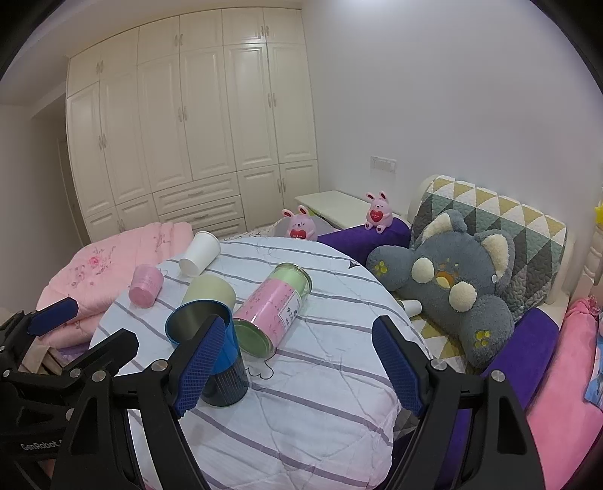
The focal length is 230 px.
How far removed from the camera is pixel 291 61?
1.56 m

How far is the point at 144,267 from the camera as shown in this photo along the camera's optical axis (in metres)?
0.39

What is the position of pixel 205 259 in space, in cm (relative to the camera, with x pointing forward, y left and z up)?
(46.1, 19.3, -0.2)

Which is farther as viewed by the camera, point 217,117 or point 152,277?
point 217,117

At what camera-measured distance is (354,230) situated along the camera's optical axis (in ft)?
3.02

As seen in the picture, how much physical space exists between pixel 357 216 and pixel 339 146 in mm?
713

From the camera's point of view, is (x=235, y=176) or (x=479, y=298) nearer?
(x=479, y=298)

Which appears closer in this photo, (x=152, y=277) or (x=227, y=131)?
(x=152, y=277)

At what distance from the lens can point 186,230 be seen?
1.43 metres

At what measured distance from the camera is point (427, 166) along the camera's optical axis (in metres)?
0.99

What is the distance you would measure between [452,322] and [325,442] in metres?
0.61

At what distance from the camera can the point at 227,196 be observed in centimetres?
195.7

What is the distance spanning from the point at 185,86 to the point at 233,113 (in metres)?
0.52

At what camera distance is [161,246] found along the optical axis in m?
1.11

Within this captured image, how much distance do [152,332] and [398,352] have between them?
14.75 inches

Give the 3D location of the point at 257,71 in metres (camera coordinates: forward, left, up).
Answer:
(1.524, 0.352, 1.634)

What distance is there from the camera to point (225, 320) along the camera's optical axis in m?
0.20

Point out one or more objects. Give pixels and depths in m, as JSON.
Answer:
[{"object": "pink-and-green can", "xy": [273, 305], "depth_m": 0.278}]
